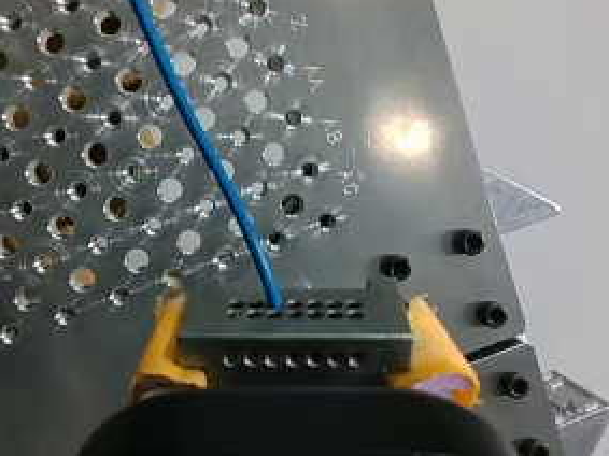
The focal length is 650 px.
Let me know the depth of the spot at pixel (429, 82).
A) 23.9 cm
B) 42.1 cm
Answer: A
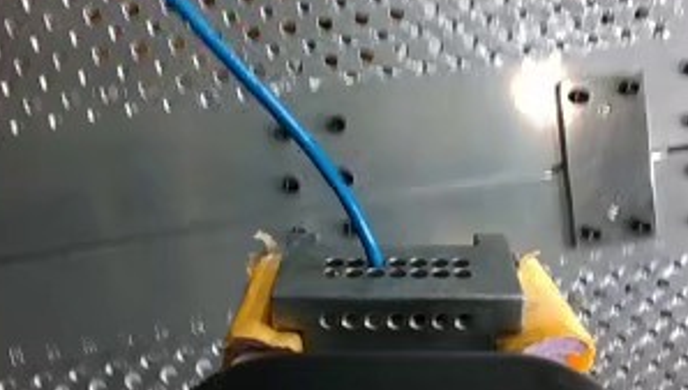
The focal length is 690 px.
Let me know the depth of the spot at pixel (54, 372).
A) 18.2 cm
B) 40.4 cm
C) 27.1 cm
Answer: B
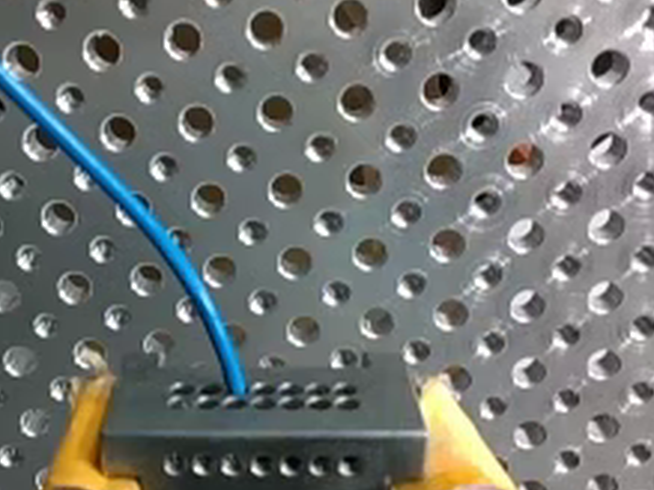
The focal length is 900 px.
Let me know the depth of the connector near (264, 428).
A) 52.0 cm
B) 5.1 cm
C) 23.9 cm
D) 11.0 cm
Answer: D
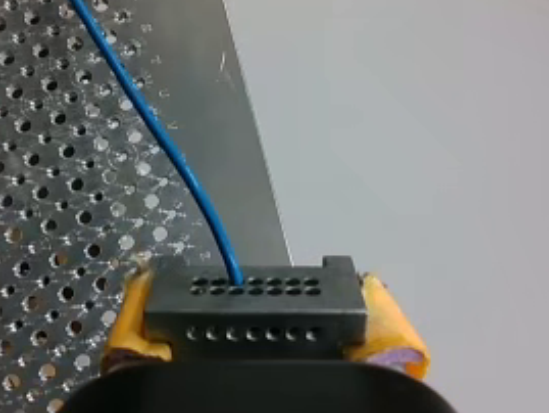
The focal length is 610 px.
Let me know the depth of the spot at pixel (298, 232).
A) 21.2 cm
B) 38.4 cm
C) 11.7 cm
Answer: B
